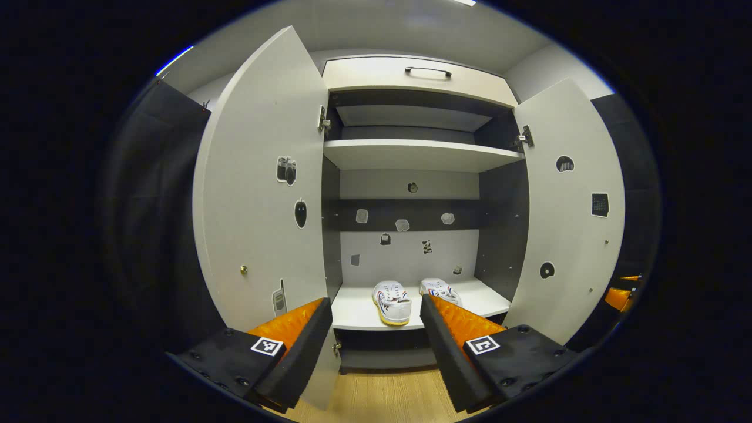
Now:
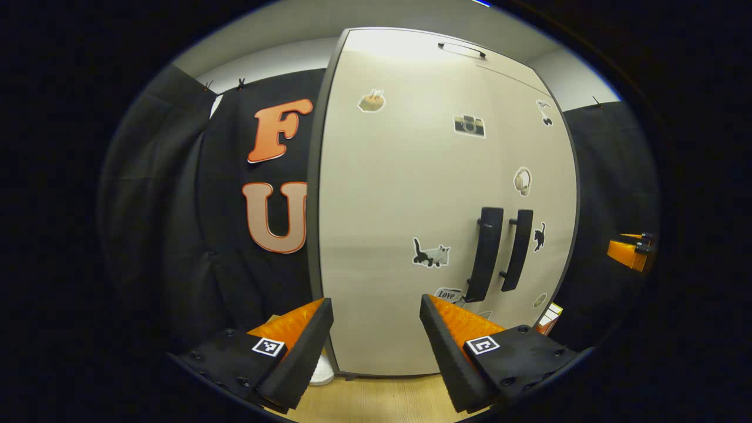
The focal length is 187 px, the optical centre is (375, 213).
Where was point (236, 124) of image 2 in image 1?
hidden
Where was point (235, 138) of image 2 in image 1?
hidden
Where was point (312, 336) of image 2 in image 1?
on the gripper
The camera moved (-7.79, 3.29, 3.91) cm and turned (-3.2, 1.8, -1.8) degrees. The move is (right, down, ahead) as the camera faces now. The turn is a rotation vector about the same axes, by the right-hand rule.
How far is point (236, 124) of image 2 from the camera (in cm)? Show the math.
In image 1: hidden, so can't triangulate
Estimated depth ≈ 67.1 cm
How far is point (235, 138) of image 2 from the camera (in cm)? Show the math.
In image 1: hidden, so can't triangulate
Estimated depth ≈ 67.8 cm
